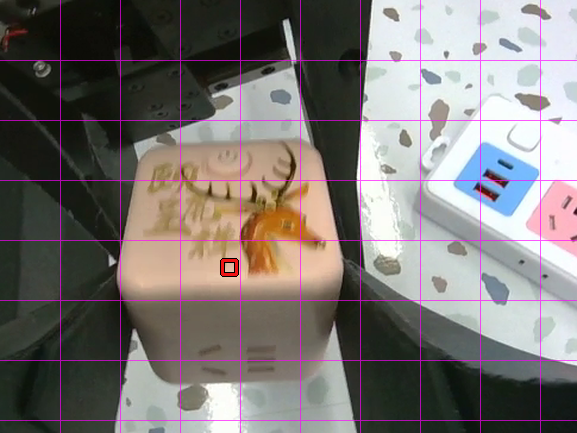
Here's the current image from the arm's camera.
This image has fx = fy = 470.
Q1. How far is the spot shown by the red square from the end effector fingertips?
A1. 1.4 inches

